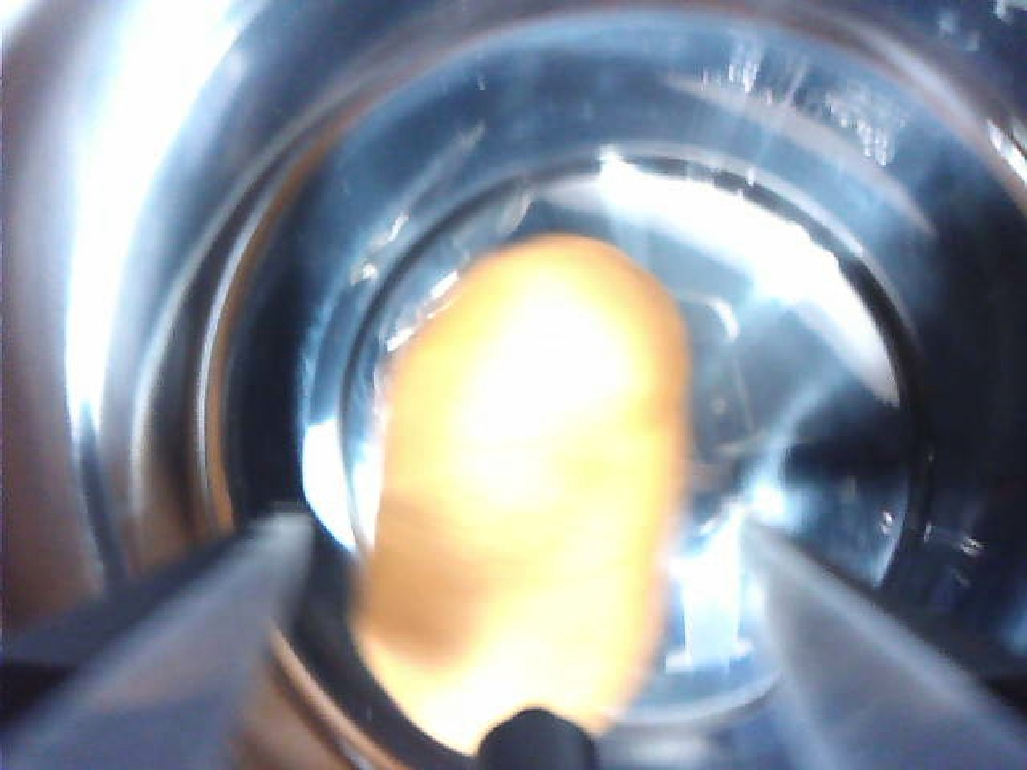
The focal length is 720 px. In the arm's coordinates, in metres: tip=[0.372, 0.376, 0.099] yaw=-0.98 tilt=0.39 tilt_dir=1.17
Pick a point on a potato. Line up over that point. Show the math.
Potato: at (523, 482)
Going straight down, the gripper lands at: (525, 522)
Error right in the picture: about 0.003 m
Error up in the picture: about 0.011 m
Picture right, in the arm's axes = (cos(yaw), sin(yaw)) = (cos(-0.98), sin(-0.98)) = (0.557, -0.830)
Picture up, in the arm's axes = (-sin(yaw), cos(yaw)) = (0.830, 0.557)
Move = error right * picture right + error up * picture up = 0.003 * (0.557, -0.830) + 0.011 * (0.830, 0.557) = (0.011, 0.004) m
Goal = tip + move = (0.372, 0.376) + (0.011, 0.004) = (0.383, 0.380) m
Distance to move = sqrt(0.011^2 + 0.004^2) = 0.012 m
Lined up already (within 0.02 m)? 0.012 < 0.02, so yes
